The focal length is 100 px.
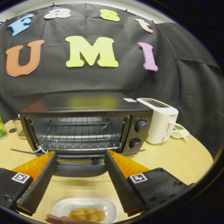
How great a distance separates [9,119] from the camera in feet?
1.461

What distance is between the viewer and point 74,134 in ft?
1.106

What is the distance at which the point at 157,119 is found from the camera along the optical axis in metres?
0.335

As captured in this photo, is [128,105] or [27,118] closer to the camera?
[27,118]

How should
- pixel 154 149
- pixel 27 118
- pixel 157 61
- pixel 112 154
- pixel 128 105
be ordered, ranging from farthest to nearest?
pixel 157 61 > pixel 154 149 > pixel 128 105 > pixel 27 118 > pixel 112 154

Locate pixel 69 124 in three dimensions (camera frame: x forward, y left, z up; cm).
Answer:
(39.3, 17.4, -5.9)

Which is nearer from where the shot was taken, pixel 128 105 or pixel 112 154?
pixel 112 154

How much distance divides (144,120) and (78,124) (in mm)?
273

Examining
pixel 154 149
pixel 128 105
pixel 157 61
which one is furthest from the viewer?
pixel 157 61

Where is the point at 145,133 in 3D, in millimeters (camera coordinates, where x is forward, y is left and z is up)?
(258, -92, -63)

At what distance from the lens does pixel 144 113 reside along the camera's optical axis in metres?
0.230

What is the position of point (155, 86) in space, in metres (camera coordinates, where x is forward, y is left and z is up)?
(0.765, -0.368, 0.229)

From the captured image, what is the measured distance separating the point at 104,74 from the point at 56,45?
39.6cm

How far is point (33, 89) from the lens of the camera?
46.5cm

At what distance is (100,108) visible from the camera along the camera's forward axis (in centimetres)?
21.4

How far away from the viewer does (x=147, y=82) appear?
2.364ft

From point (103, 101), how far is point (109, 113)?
0.071m

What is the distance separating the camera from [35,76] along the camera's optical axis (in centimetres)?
44.8

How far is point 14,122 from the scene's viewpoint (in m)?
0.267

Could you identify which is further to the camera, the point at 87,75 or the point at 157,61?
the point at 157,61

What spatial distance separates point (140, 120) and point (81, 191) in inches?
9.47

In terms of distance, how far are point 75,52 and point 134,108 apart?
568mm

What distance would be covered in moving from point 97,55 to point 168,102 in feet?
2.497
